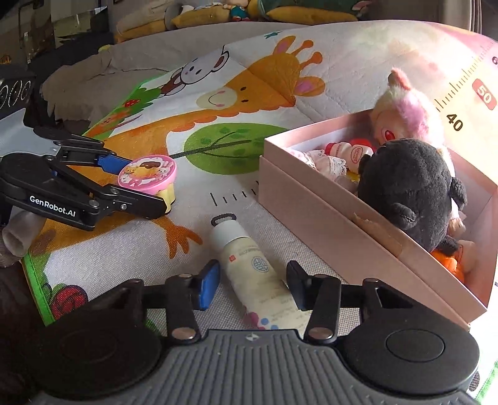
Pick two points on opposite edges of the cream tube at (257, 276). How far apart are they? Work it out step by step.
Actual span ≈ 2.5 cm
Edge pixels: (236, 294), (271, 266)
Apparent span = √((271 − 236)² + (294 − 266)²) = 45 px
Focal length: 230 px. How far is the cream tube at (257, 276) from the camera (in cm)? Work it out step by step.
Depth = focal length × actual span ÷ apparent span = 230 × 2.5 ÷ 45 = 12.8 cm
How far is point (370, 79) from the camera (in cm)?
30.7
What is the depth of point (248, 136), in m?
0.32
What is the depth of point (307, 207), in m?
0.16
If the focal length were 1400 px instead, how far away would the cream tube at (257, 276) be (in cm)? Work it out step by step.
Depth = focal length × actual span ÷ apparent span = 1400 × 2.5 ÷ 45 = 77.8 cm
